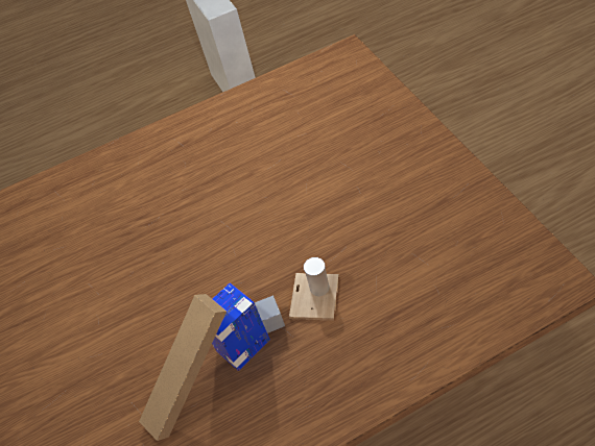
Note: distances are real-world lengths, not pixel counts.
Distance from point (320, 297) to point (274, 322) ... 3.7 in
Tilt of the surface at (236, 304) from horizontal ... 0 deg
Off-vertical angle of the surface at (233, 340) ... 0 deg
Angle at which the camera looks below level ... 51 deg
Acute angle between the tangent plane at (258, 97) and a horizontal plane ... 0 deg
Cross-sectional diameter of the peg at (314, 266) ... 1.4 in
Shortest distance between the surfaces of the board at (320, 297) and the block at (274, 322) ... 0.5 in
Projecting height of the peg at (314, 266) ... 2.7 in
